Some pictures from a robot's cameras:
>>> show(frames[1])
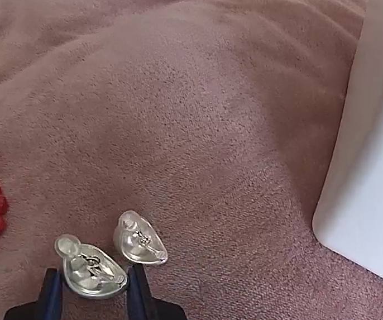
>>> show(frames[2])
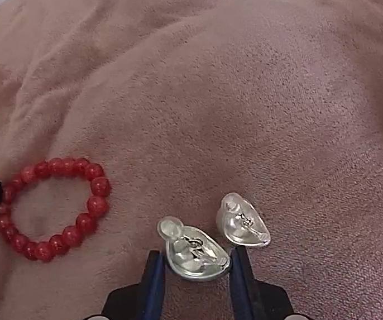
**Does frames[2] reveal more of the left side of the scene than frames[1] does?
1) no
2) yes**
2) yes

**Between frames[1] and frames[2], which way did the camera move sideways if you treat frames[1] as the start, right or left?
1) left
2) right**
1) left

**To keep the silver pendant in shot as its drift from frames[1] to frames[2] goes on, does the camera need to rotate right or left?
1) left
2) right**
2) right

